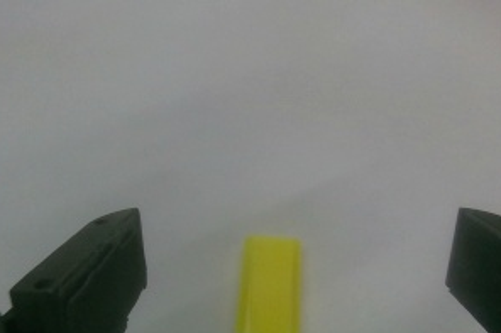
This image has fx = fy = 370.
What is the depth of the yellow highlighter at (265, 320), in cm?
14.6
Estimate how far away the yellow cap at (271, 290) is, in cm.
15.4
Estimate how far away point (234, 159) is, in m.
0.179
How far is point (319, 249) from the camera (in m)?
0.163
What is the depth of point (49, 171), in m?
0.169
